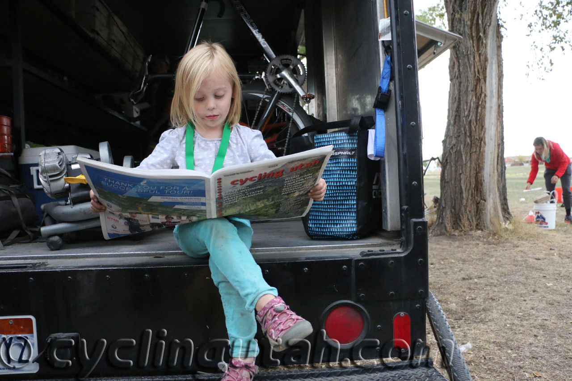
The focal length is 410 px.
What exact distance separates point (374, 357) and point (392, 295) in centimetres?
21

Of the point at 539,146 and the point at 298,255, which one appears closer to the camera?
the point at 298,255

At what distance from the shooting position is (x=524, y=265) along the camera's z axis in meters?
4.09

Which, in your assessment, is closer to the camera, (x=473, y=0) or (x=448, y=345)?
(x=448, y=345)

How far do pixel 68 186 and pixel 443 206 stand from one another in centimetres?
492

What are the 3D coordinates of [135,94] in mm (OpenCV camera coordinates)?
(-1238, -787, 3342)

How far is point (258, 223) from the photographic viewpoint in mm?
2383

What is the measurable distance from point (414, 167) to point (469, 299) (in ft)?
7.28

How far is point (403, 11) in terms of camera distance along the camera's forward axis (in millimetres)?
1308

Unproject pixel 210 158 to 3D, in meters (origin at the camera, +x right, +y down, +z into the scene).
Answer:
(-0.27, -0.11, 1.47)

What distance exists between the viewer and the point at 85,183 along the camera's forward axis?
64.8 inches

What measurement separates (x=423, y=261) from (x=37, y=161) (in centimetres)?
204

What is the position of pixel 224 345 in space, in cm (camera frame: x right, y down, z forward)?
(-20, 50, 130)

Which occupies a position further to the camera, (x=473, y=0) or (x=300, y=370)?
(x=473, y=0)

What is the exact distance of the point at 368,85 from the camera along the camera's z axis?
5.78ft

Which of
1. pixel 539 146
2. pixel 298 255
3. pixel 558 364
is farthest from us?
pixel 539 146

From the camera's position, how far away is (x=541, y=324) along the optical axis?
256cm

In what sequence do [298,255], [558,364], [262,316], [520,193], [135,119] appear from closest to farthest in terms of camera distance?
[262,316] → [298,255] → [558,364] → [135,119] → [520,193]

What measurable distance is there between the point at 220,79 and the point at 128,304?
80 cm

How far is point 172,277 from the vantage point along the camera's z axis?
49.4 inches

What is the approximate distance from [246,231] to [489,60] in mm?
5011

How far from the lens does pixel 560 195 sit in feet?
28.3

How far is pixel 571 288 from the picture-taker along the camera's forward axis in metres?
3.29
